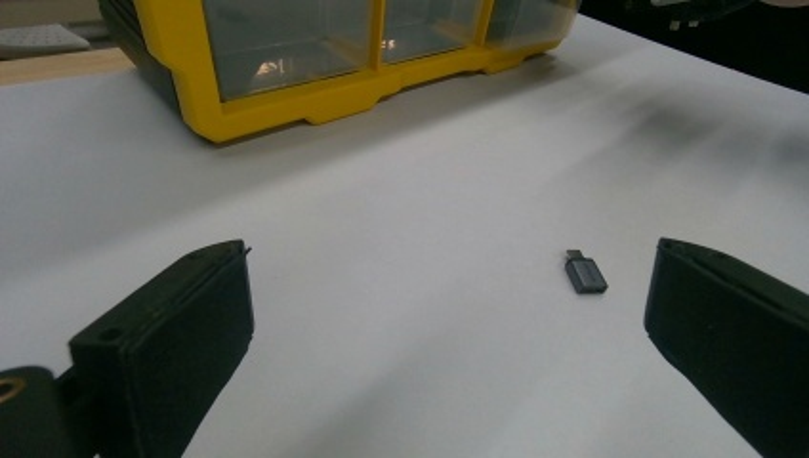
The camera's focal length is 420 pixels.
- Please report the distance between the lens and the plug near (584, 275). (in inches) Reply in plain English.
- Relative to the camera, the plug near (584, 275) sits at a depth of 8.0 inches.
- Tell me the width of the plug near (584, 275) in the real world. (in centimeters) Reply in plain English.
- The plug near (584, 275) measures 1.6 centimeters across.
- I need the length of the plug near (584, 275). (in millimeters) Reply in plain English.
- In real life, the plug near (584, 275) is about 25 millimeters long.
